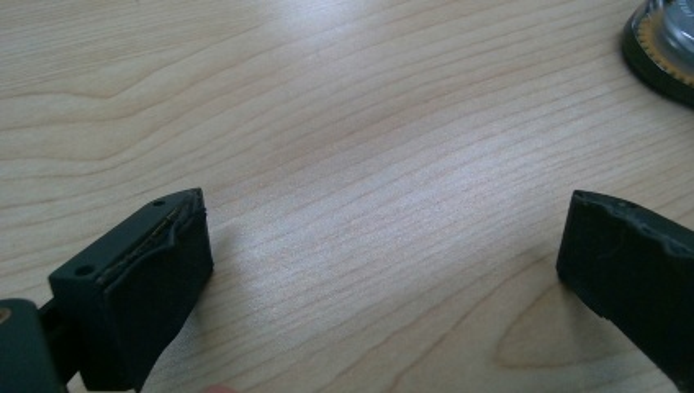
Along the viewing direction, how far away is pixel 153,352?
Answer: 6.3 centimeters
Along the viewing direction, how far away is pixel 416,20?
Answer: 13.3 centimeters
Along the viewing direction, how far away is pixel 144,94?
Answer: 12.0 centimeters
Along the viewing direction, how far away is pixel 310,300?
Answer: 9.2 centimeters
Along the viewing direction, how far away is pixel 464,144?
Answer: 11.0 centimeters
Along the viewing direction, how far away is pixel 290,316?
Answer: 9.0 centimeters
